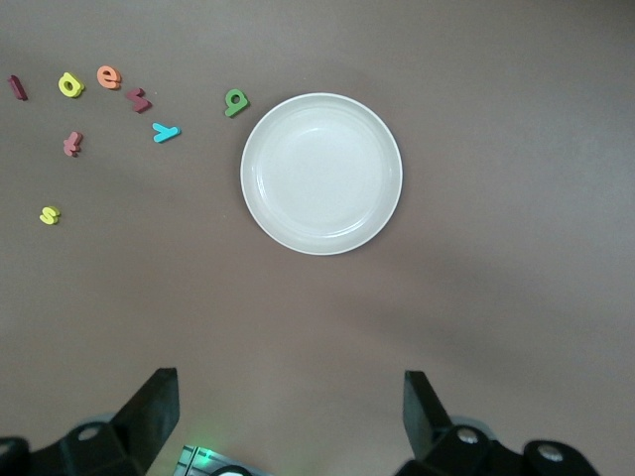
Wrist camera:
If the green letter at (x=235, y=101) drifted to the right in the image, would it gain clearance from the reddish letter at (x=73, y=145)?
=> yes
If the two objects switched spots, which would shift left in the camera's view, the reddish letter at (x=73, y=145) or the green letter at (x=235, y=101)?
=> the green letter
